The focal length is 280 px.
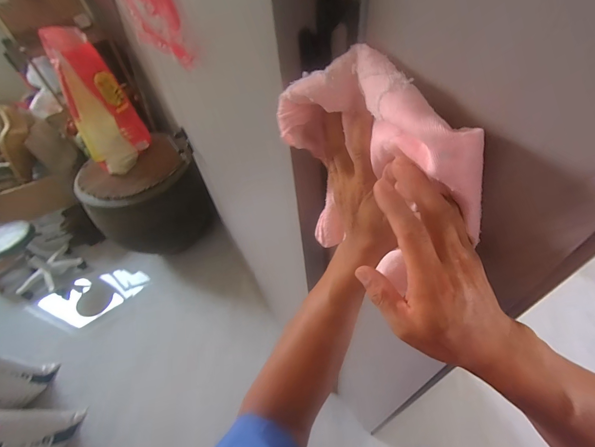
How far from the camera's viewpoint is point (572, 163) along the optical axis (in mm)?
176

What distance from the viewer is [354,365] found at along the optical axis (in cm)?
135.9

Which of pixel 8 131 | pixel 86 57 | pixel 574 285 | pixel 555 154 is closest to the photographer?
pixel 555 154

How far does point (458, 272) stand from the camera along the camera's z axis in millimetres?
213

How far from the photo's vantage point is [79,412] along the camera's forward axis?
1.503m

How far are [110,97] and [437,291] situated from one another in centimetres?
163.4

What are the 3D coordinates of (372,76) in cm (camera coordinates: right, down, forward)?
(6.3, -12.2, 23.4)

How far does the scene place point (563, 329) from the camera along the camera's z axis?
1944mm

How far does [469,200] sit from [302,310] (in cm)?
22.7

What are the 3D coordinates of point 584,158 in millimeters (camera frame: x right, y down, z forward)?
(174, -39, 171)

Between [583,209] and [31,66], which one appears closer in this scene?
[583,209]

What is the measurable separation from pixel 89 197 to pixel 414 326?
171.4 cm

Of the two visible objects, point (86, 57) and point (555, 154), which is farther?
point (86, 57)

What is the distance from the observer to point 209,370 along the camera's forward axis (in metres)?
1.736

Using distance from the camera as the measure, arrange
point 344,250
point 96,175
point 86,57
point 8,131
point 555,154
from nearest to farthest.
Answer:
point 555,154
point 344,250
point 86,57
point 96,175
point 8,131

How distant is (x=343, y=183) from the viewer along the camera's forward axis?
318mm

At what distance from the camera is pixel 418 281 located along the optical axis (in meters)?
0.213

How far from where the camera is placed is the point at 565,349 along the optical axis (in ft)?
6.294

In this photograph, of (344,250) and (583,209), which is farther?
(344,250)

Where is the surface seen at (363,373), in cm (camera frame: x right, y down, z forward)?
(31.3, 71.0, 133.5)

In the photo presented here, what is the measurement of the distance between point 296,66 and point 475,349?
11.98 inches

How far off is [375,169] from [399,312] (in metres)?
0.134

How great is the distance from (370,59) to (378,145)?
6.9 cm
